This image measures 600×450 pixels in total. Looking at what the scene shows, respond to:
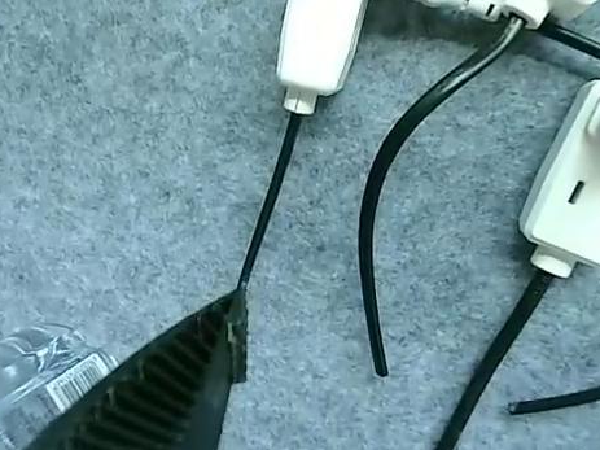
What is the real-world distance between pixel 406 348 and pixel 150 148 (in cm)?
11.4

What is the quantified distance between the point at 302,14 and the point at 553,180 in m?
0.08

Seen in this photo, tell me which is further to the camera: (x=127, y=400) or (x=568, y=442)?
(x=568, y=442)

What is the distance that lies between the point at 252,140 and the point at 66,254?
8.9 centimetres

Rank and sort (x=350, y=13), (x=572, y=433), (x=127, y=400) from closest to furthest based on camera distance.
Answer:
(x=127, y=400) → (x=350, y=13) → (x=572, y=433)

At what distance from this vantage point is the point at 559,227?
0.17m

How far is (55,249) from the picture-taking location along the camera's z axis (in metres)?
0.23

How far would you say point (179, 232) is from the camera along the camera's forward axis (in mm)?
214

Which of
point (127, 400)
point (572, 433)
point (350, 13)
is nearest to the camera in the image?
point (127, 400)

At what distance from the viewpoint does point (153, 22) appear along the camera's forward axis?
0.20 m

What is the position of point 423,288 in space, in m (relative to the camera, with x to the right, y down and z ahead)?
(0.041, 0.021, 0.198)

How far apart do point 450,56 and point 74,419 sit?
148 millimetres

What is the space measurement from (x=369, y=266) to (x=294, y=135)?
0.05m

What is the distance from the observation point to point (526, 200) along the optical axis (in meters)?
0.18

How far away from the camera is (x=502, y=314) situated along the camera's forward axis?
0.19 meters

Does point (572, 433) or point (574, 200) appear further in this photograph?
point (572, 433)

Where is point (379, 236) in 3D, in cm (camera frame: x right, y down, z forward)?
(2.6, 0.4, 19.7)

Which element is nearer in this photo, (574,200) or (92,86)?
(574,200)

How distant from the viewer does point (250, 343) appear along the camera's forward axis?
21.6 cm

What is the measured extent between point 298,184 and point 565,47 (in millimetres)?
90

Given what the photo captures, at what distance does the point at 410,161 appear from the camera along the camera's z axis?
0.19 meters

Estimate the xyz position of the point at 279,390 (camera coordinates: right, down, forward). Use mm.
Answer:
(-8, 61, 217)

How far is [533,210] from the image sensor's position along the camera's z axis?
170 millimetres
